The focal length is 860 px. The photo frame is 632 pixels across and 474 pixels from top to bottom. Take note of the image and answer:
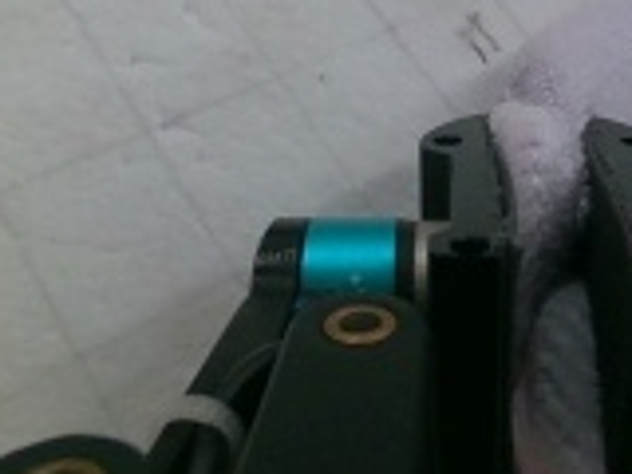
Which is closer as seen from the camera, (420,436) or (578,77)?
(420,436)

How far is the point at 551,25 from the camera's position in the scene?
126 millimetres

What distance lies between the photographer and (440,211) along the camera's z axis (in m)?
0.093

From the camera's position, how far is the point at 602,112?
4.45 inches

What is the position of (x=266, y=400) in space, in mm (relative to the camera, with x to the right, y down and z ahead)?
(-3, 12, 64)

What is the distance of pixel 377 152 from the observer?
11.9cm

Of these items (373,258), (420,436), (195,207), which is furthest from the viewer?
(195,207)

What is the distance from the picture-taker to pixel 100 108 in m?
0.116

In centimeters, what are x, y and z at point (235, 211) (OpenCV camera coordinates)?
(-1.0, -0.3, 11.2)

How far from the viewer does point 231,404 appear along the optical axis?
0.072 metres

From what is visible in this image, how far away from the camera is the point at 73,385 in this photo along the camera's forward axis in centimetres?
10.1

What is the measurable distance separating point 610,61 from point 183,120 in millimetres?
60

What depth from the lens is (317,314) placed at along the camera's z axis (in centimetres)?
7.2

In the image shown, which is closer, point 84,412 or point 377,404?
point 377,404

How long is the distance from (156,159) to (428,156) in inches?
1.53

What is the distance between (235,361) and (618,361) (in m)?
0.036

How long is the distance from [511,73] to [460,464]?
62 mm

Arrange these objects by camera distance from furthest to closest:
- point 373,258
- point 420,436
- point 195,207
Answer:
point 195,207
point 373,258
point 420,436

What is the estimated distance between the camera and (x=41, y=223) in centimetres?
10.8

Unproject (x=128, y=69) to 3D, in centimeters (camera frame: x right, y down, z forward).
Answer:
(-2.5, -2.3, 11.9)

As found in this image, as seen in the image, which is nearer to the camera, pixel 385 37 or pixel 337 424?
pixel 337 424

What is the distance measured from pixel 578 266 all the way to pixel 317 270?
0.031 metres
